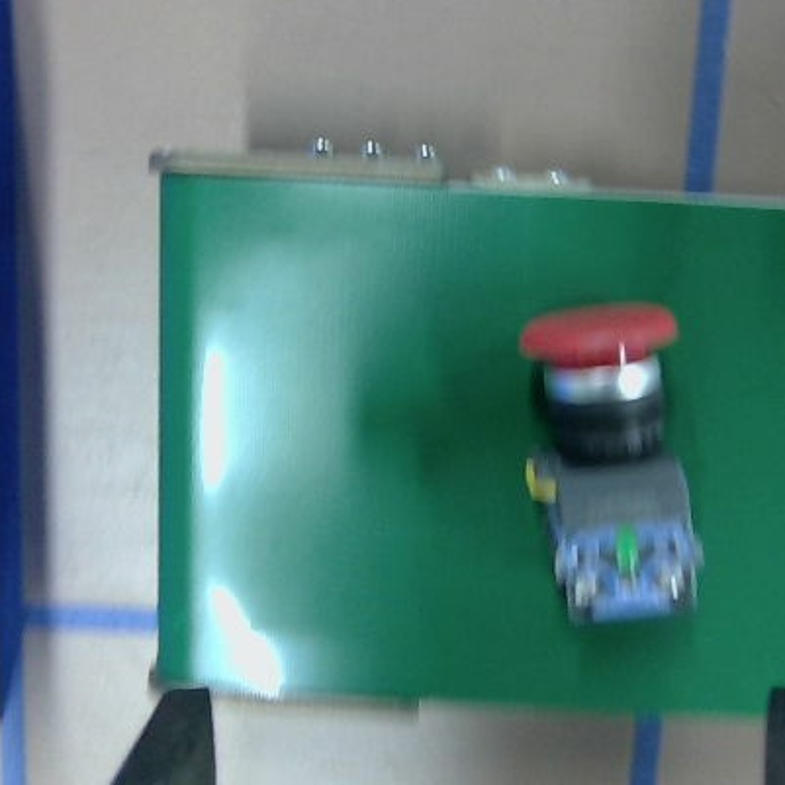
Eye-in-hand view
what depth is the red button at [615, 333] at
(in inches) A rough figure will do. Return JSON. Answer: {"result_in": 9}
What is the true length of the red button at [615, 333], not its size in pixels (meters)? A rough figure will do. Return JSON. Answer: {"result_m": 0.04}
